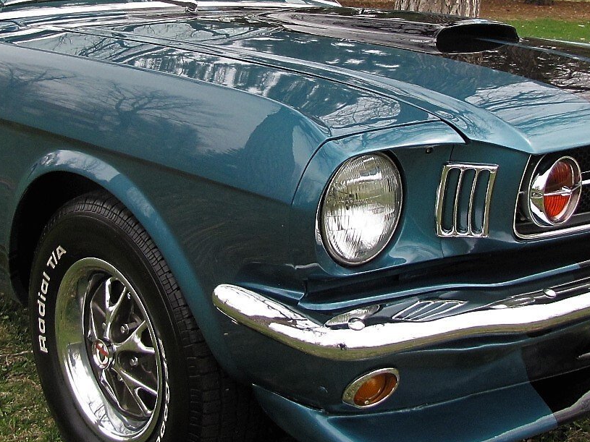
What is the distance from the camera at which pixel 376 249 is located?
66.9 inches

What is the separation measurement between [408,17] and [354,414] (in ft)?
5.40

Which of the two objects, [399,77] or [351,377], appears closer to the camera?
[351,377]

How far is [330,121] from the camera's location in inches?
64.5

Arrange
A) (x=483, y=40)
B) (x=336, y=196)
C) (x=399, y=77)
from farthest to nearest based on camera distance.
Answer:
(x=483, y=40) > (x=399, y=77) > (x=336, y=196)

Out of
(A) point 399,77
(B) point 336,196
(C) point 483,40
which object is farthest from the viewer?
(C) point 483,40

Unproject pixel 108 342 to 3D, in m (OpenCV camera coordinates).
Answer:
(-0.50, 0.32, 2.23)

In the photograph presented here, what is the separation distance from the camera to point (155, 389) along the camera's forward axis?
2174 millimetres

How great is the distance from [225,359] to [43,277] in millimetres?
727

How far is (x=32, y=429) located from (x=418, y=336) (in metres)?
1.42

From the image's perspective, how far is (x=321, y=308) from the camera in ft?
5.41

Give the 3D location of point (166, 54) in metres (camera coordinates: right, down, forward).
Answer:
(-0.33, -0.43, 2.08)

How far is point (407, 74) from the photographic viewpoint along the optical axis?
2.01 m

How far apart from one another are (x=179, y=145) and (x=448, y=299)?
0.65 metres

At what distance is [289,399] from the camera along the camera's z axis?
1.75 meters

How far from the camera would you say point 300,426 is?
5.75ft

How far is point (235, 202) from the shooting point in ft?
5.55

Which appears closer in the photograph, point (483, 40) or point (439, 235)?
point (439, 235)

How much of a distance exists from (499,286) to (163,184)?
0.75m

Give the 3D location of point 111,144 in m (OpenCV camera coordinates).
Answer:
(-0.44, -0.18, 1.95)

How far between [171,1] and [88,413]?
1.46 meters

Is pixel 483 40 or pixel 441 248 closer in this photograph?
pixel 441 248

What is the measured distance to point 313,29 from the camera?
261 centimetres
